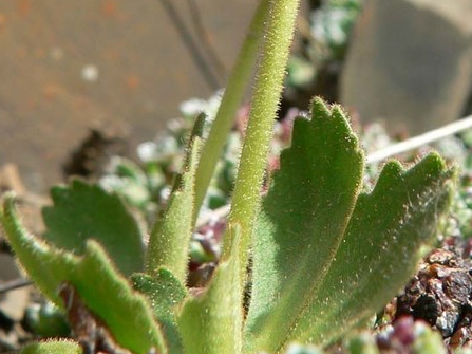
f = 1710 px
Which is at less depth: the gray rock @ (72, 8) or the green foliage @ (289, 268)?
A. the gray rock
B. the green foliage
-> B. the green foliage
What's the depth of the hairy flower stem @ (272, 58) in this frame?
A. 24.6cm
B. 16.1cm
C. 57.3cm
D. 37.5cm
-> B. 16.1cm
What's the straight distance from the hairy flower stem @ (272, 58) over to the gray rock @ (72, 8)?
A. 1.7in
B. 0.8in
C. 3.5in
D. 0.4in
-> C. 3.5in
